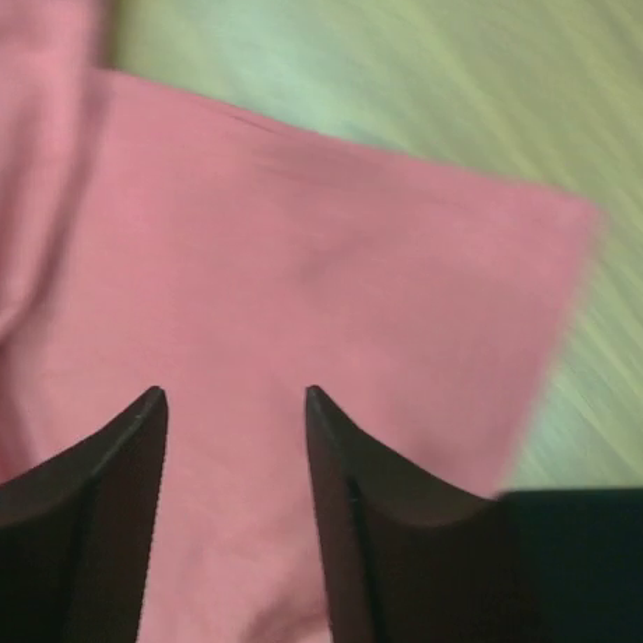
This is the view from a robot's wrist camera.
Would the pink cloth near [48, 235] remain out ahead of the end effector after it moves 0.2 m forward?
No
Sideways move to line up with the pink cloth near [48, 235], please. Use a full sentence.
Compared with the fingertips, the pink cloth near [48, 235] sits off to the side by 93 mm to the left.
